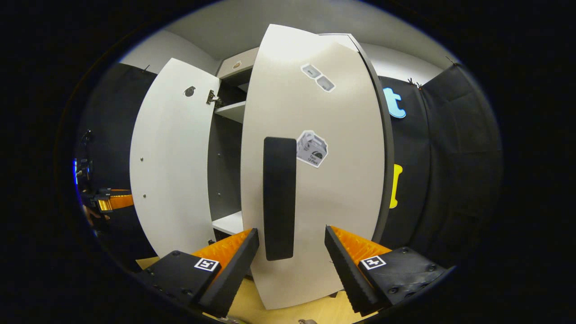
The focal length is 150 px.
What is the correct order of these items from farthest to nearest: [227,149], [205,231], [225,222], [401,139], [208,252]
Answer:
1. [401,139]
2. [227,149]
3. [225,222]
4. [205,231]
5. [208,252]

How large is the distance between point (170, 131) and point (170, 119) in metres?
0.038

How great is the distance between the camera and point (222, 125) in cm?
47.8

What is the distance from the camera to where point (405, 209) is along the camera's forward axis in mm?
691

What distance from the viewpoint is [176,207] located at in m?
0.299

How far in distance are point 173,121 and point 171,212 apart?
0.288 metres

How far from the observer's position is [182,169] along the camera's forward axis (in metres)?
0.330

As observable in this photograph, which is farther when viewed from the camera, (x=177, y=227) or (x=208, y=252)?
(x=177, y=227)

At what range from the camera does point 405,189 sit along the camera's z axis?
0.704 metres

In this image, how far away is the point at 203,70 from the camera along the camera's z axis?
329 millimetres

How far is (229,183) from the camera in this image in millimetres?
520

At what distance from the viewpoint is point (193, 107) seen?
34.0 centimetres

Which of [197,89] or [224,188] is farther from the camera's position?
[224,188]

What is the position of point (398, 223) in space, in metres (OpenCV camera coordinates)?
(0.763, 0.454, 0.701)

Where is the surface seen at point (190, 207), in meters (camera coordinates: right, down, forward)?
(-0.298, 0.143, 0.346)

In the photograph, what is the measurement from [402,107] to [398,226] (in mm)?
956

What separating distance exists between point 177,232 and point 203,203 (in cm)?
15.0

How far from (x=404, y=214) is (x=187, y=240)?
3.863 ft

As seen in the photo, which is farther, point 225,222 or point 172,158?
point 225,222

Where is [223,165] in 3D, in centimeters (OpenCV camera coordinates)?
(-24.0, 0.1, 49.4)

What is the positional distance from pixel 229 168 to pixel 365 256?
1.755 ft

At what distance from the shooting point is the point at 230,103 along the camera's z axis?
1.633ft

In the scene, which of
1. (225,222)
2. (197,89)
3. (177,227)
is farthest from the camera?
(225,222)
